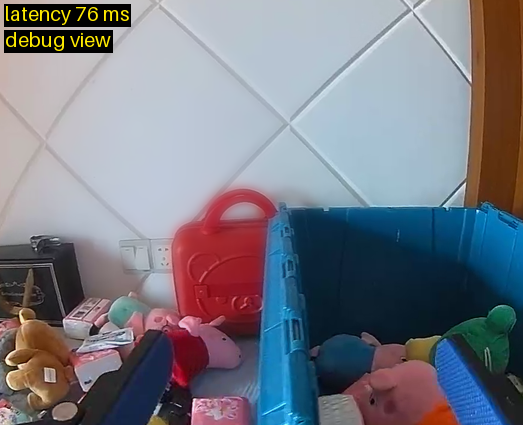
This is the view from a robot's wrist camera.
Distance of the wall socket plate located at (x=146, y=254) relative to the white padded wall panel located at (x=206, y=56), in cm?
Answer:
46.6
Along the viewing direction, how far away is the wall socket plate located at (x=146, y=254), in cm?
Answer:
84.1
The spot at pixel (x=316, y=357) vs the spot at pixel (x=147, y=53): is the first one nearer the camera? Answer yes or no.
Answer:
Yes.
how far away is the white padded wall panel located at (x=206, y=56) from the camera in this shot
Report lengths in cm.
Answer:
74.7
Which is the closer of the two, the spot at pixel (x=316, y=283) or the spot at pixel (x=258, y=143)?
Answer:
spot at pixel (x=316, y=283)
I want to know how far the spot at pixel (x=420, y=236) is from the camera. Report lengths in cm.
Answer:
61.6
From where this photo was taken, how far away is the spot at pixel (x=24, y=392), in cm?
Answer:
53.1
